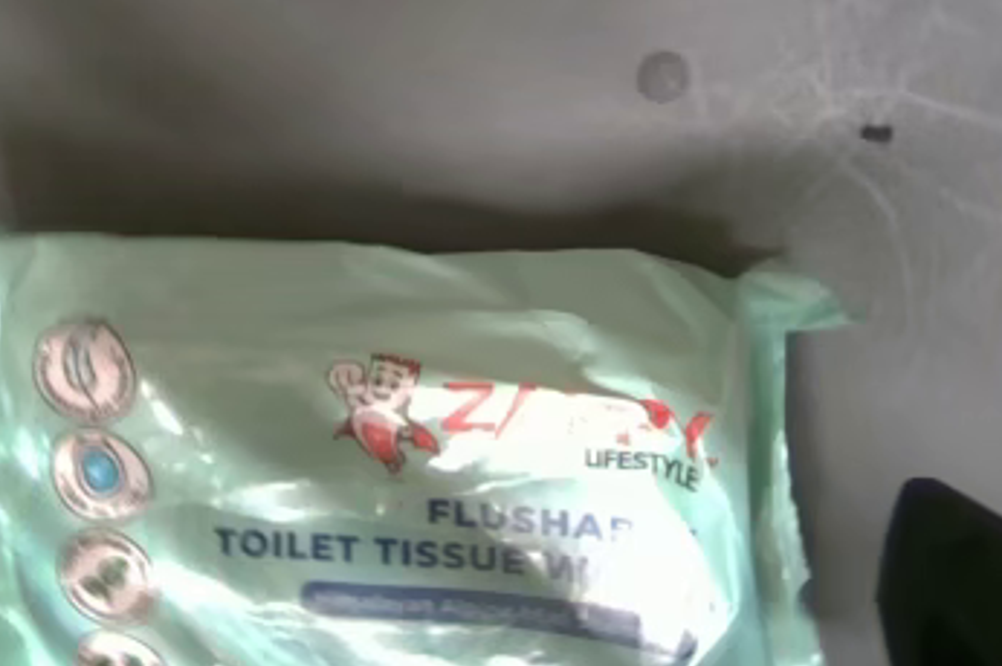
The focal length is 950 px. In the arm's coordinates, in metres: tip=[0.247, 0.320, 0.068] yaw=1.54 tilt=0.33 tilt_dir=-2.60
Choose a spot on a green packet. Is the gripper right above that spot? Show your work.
Green packet: at (375, 482)
Where the gripper would land: (428, 448)
Error right in the image ≈ -0.007 m
Error up in the image ≈ -0.005 m
Image right, in the arm's axes = (cos(yaw), sin(yaw)) = (cos(1.54), sin(1.54)) = (0.031, 1.000)
Image up, in the arm's axes = (-sin(yaw), cos(yaw)) = (-1.000, 0.031)
Move = error right * image right + error up * image up = -0.007 * (0.031, 1.000) + (-0.005) * (-1.000, 0.031) = (0.005, -0.007) m
Target = tip + move = (0.247, 0.320) + (0.005, -0.007) = (0.252, 0.313) m
Length of the move = sqrt(0.005^2 + (-0.007)^2) = 0.009 m
Lined up (within 0.02 m)? 0.009 < 0.02, so yes
